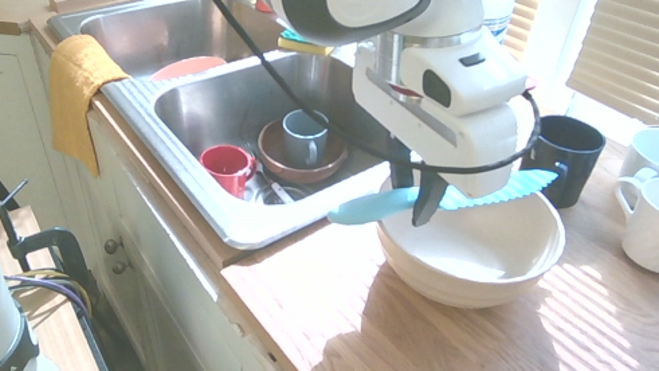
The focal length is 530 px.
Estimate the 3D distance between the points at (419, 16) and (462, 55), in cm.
4.6
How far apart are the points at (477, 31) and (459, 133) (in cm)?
8.2
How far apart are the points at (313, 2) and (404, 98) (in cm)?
17.2
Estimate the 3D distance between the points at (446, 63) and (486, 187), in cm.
10.3
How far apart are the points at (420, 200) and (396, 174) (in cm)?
4.7
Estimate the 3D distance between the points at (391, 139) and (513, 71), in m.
0.16
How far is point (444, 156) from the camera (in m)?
0.43
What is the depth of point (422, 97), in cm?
42.4
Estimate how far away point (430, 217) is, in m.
0.52
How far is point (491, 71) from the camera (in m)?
0.39
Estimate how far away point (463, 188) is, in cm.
42.1
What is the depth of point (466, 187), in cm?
41.6
